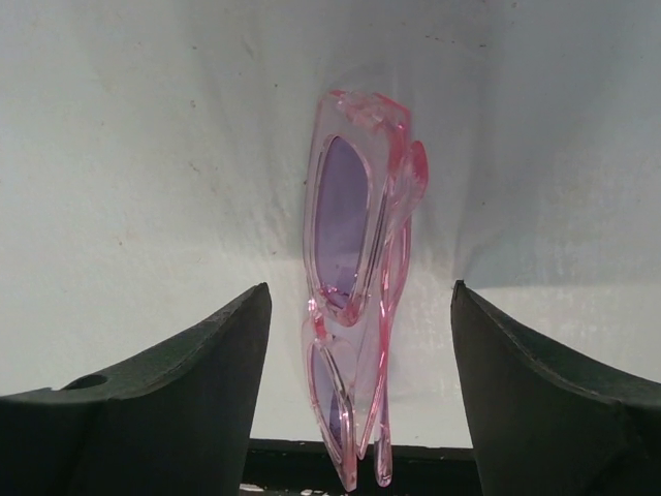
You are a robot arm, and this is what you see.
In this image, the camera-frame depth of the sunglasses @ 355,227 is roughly 0.150 metres.
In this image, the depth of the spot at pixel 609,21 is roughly 0.104 metres.
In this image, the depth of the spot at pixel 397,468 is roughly 0.216 metres.
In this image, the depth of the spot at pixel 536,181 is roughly 0.128 metres.
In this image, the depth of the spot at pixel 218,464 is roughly 0.098 metres.
